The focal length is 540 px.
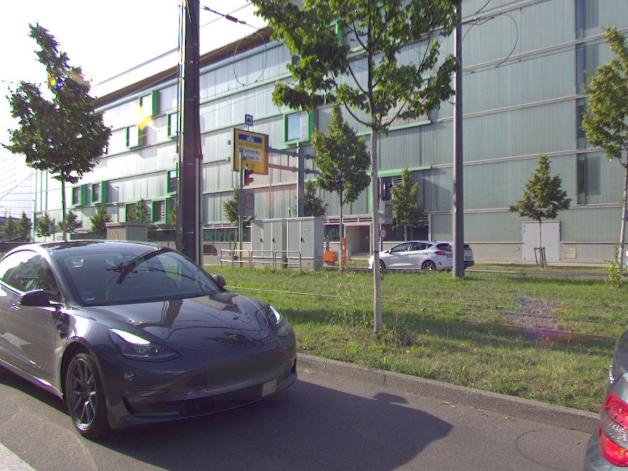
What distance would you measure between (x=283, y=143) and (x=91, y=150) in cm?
4109

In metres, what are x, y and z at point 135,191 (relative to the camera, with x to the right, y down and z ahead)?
(-25.42, -6.14, 77.78)

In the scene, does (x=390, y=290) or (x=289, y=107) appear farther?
(x=390, y=290)

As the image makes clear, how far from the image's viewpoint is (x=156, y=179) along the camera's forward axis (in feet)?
241

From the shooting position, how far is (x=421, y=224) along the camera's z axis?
3807 cm

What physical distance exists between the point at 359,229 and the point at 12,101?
39095 millimetres

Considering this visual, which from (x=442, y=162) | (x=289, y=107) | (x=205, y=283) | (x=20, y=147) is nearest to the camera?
(x=205, y=283)

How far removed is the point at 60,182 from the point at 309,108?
918cm

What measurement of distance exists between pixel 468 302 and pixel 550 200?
22516 millimetres

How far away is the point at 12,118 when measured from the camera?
13.7 m

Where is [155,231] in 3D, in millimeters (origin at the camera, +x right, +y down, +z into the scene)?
(-18978, -443, 65598)

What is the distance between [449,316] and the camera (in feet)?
31.6

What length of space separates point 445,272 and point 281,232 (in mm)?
7364

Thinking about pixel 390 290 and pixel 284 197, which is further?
pixel 284 197

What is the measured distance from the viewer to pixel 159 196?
7261 cm

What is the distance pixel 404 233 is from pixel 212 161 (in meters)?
33.0

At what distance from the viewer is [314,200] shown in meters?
45.3

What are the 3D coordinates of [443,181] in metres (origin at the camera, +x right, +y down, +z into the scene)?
(10.34, -4.23, 42.32)

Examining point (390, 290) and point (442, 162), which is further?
point (442, 162)

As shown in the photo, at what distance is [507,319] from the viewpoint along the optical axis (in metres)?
9.20

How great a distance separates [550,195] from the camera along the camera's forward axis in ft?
100.0

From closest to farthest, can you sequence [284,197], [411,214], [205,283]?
1. [205,283]
2. [411,214]
3. [284,197]

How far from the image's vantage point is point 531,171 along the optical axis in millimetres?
37372
